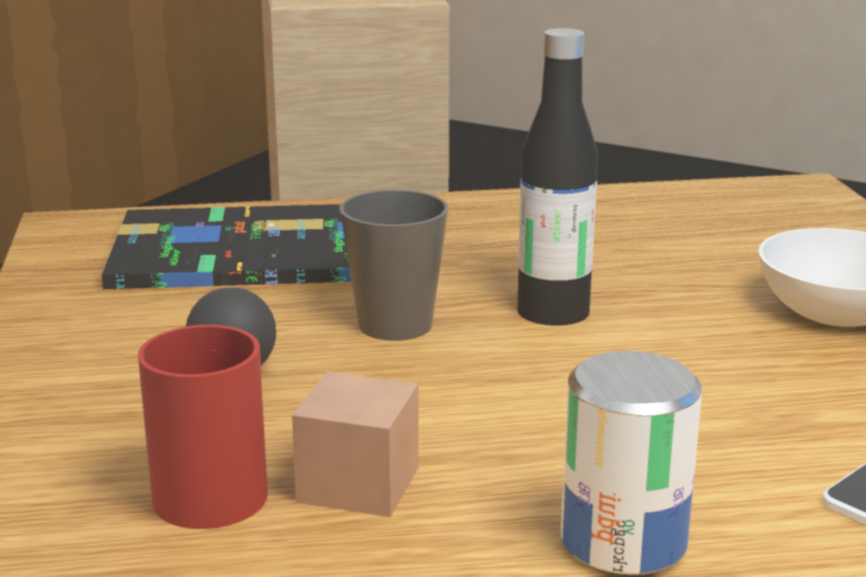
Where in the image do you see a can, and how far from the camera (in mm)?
(630,462), 710 mm

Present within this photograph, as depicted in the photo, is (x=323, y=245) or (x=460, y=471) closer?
(x=460, y=471)

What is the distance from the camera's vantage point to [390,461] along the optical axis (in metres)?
0.784

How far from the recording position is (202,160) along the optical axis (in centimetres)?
433.1

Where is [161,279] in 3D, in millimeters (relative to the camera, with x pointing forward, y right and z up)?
(1127, -233, 7)

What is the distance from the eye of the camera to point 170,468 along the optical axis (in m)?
0.775

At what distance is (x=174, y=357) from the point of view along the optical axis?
81.0cm

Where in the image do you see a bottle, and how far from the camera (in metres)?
(557, 192), 1.013 metres

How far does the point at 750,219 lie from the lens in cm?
129.0

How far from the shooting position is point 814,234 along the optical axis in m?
1.125

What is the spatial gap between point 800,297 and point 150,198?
333.6 centimetres

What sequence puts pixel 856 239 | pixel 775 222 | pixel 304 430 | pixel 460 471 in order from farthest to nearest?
pixel 775 222 > pixel 856 239 > pixel 460 471 > pixel 304 430

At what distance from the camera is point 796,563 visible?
0.754m

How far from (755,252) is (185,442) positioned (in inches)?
25.05

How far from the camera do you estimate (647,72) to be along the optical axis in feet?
14.928

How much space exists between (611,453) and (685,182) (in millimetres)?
734

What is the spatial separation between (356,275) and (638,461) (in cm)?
36.8

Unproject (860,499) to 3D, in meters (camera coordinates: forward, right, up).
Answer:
(0.802, 0.261, -0.129)

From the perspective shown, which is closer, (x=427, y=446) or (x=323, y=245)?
(x=427, y=446)
